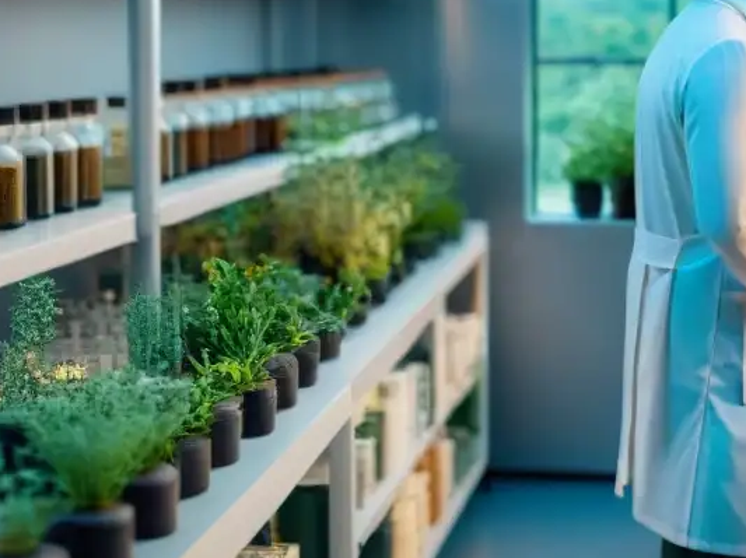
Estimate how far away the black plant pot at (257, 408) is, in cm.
249.8
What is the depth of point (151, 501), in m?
1.952
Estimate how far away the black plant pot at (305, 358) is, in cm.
290.2
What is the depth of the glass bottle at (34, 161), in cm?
272.3
